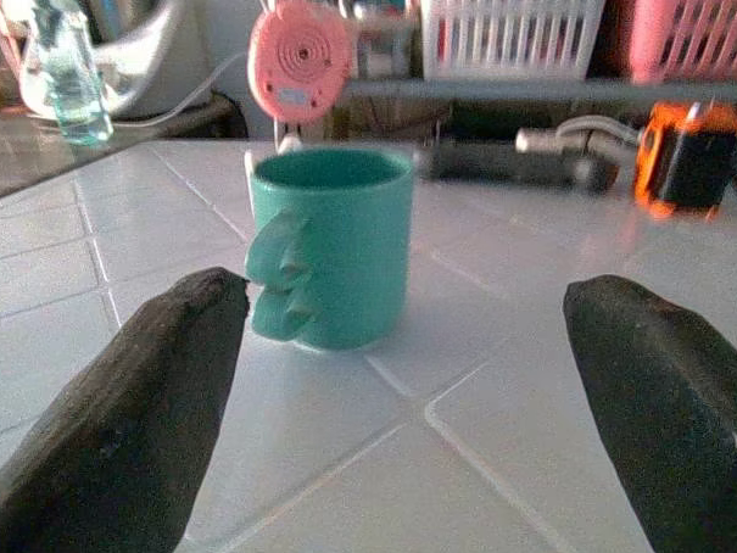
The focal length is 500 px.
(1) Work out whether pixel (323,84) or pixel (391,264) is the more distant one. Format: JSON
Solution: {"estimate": "pixel (323,84)"}
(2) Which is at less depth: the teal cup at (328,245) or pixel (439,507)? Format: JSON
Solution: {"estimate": "pixel (439,507)"}
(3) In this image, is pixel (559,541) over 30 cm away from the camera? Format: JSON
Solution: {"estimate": false}
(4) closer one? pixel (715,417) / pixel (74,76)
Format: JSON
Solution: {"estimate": "pixel (715,417)"}
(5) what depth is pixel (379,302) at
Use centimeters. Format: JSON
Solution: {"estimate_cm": 25.2}
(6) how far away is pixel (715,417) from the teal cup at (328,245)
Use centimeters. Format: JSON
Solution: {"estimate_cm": 17.5}
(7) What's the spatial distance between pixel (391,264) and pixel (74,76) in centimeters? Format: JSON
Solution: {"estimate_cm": 66.6}
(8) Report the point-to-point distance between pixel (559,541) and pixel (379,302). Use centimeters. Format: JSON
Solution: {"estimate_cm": 12.6}
